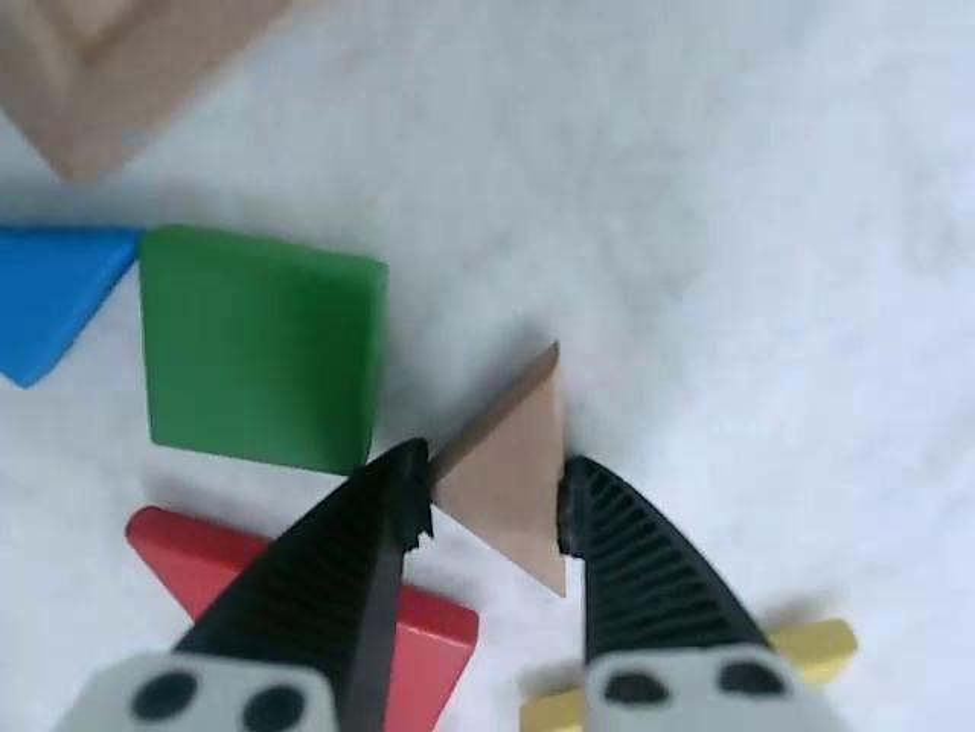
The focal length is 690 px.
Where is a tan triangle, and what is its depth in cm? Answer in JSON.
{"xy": [511, 473], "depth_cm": 11.6}
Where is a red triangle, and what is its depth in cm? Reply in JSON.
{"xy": [418, 624], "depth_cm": 13.9}
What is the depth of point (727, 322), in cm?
11.5
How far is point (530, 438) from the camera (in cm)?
11.3
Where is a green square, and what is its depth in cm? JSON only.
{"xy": [258, 348], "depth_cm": 11.4}
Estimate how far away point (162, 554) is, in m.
0.132
